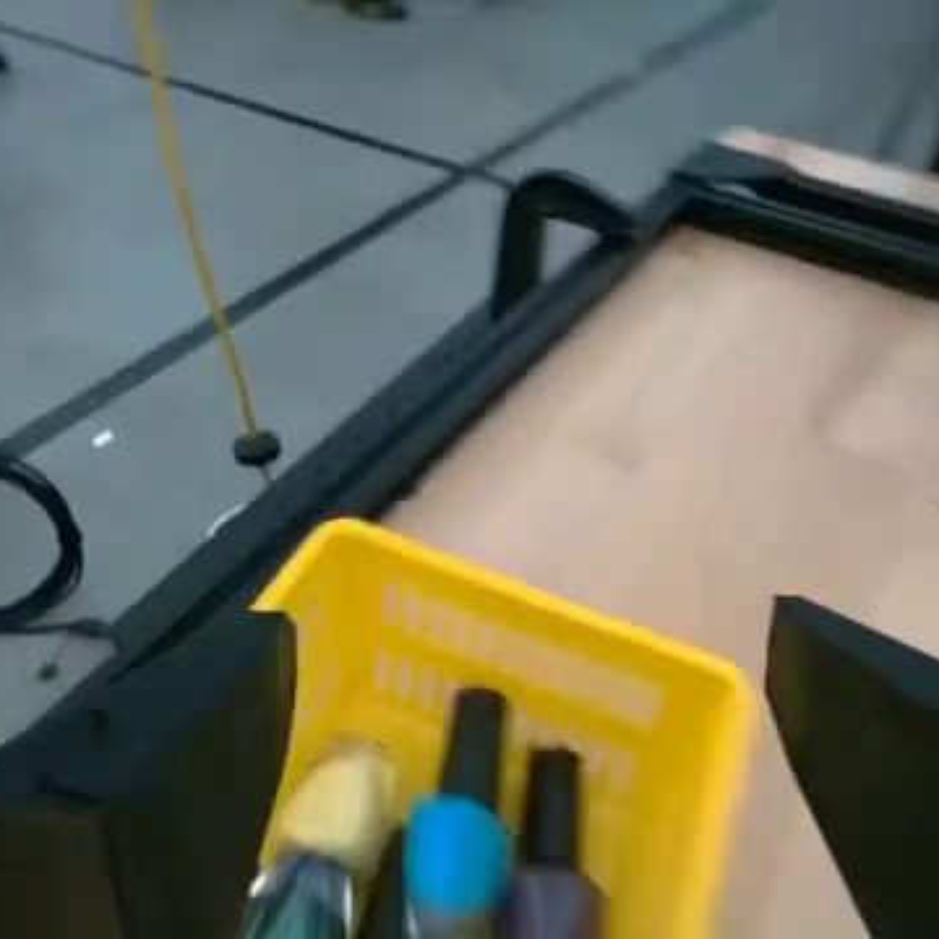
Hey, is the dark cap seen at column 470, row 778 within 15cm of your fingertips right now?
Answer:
Yes.
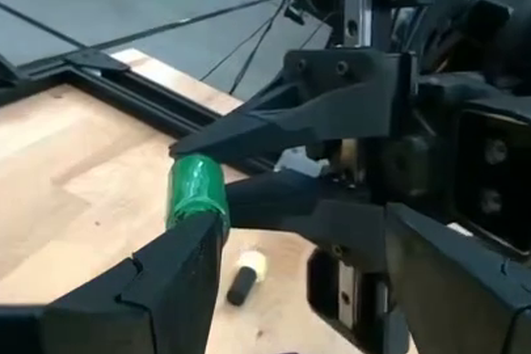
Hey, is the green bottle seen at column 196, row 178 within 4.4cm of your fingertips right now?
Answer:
Yes.
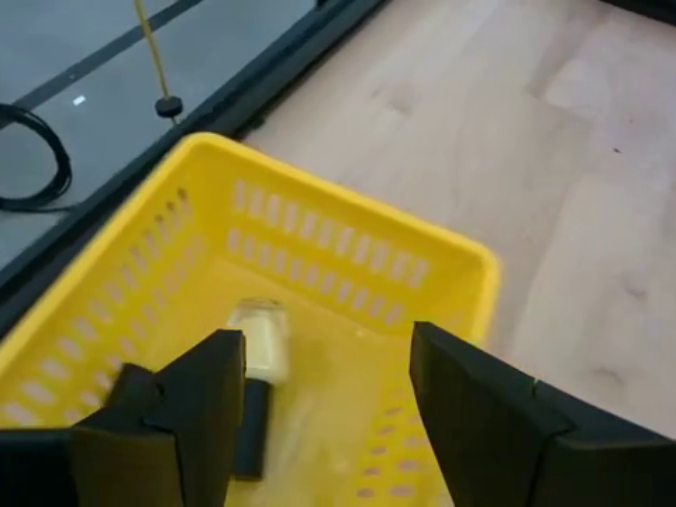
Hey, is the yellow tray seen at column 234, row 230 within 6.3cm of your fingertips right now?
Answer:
No.
